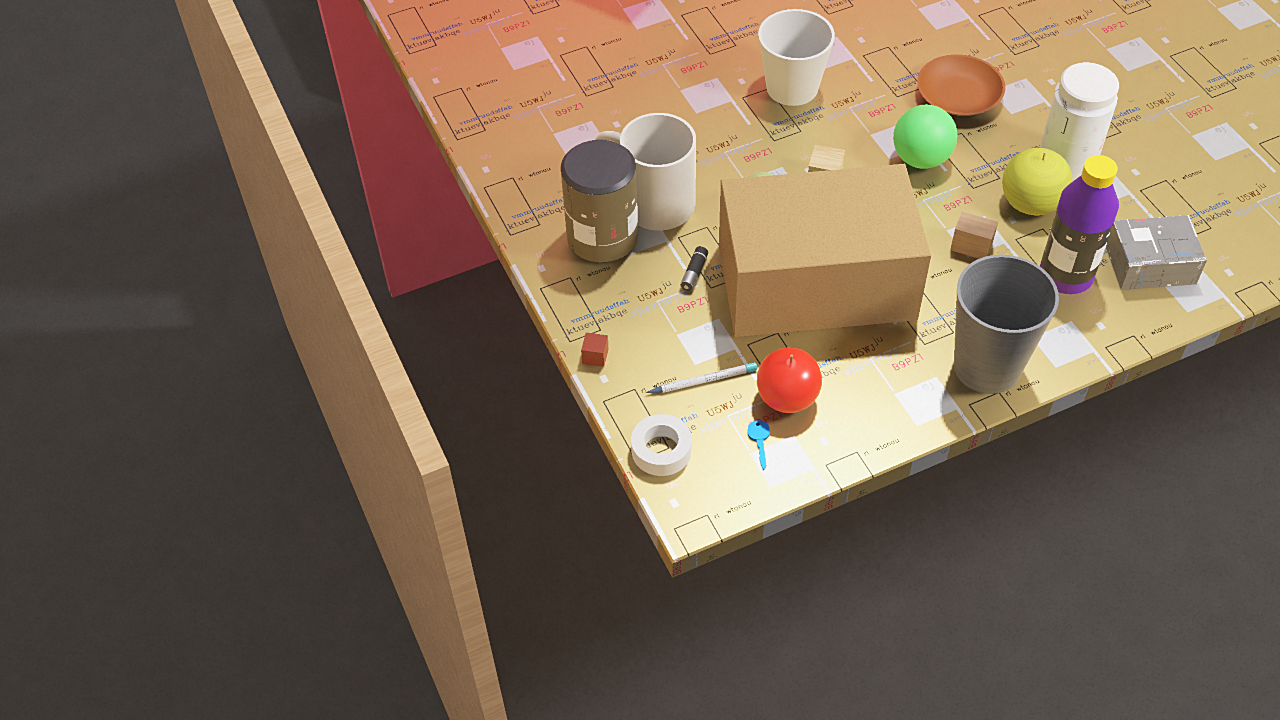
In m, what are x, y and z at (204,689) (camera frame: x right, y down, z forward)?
(-0.634, 0.480, 2.173)

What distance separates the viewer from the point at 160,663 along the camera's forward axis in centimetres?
219.9

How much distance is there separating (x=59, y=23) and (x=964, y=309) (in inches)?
92.96

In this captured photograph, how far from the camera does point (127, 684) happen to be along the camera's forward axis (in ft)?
7.15

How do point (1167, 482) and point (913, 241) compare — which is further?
point (1167, 482)

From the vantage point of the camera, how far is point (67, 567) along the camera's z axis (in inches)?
90.50

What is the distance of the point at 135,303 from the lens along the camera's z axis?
102.78 inches

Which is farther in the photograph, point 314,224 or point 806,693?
point 806,693

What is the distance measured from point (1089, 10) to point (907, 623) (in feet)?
3.07

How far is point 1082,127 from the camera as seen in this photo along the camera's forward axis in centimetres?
150.7

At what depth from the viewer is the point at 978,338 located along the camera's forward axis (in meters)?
1.35

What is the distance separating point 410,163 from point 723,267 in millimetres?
1011

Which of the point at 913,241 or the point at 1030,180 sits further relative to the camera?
the point at 1030,180

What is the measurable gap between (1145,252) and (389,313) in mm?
1453

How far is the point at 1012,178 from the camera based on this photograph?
4.989ft

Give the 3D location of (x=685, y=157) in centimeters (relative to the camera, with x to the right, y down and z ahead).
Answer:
(4.5, -20.1, 148.4)

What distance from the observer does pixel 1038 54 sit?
1.70m
